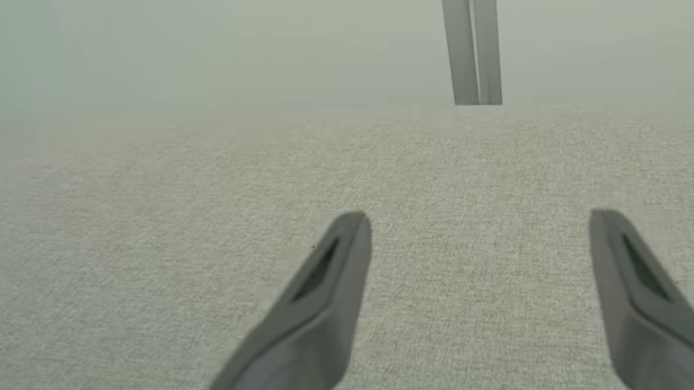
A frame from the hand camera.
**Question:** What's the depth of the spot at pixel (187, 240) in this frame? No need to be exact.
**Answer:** approximately 0.38 meters

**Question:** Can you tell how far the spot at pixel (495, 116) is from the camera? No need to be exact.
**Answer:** approximately 0.47 meters

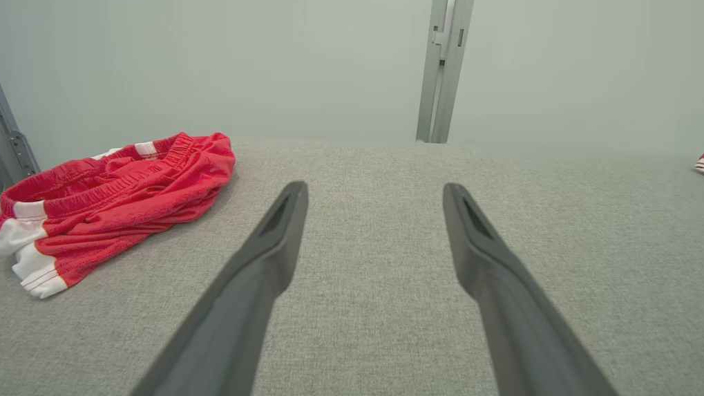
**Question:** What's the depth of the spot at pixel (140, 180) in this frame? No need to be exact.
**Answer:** approximately 0.29 meters

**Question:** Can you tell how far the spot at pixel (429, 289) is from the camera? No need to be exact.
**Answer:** approximately 0.26 meters

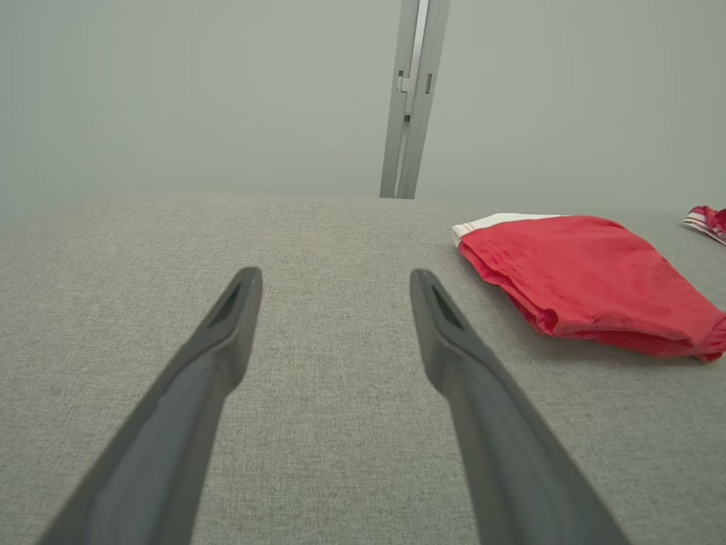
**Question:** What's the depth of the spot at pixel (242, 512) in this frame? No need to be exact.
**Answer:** approximately 0.17 meters

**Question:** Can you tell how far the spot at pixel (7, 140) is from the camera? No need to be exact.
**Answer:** approximately 0.67 meters

